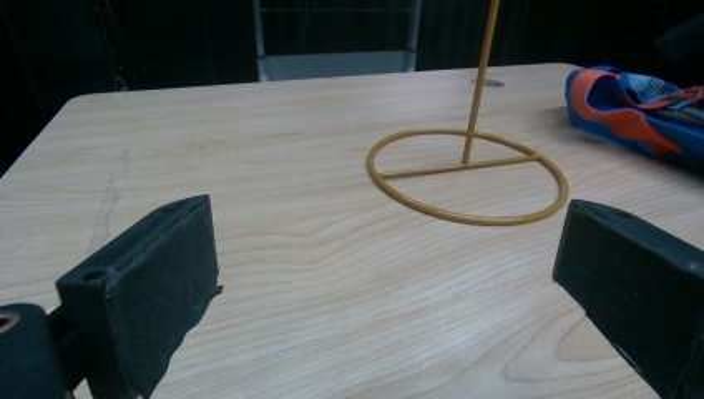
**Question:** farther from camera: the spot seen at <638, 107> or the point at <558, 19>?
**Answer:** point at <558, 19>

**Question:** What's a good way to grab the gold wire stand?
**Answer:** Pinch the upright rod and lift straight up

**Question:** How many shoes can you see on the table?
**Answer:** Just one

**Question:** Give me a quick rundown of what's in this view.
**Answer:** A wrist camera view of a light wood tabletop with a gold wire stand on a round base, a blue and orange shoe at the right edge, and two dark gripper jaws in the foreground.

